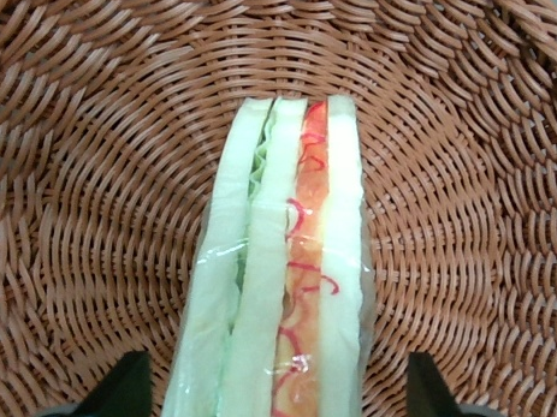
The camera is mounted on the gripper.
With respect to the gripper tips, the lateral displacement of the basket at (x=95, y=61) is 81 mm to the left.
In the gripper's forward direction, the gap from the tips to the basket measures 50 mm.
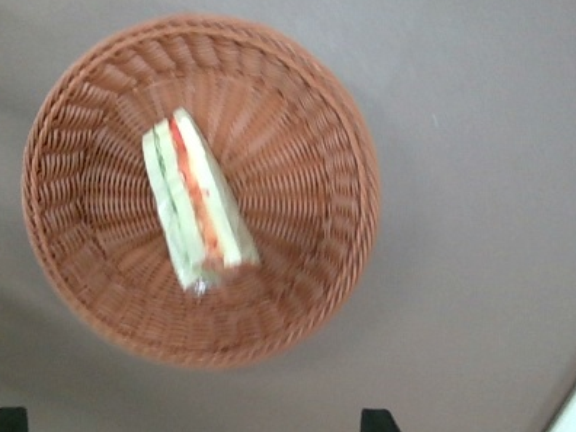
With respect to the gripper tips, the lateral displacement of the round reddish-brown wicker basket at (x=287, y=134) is 53 mm to the right.
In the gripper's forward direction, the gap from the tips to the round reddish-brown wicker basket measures 335 mm.
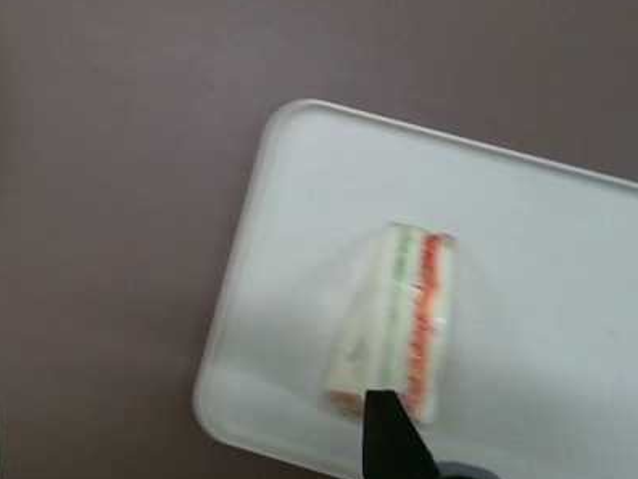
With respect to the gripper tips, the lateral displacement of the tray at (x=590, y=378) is 272 mm to the right.
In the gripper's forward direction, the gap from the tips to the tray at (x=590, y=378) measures 265 mm.
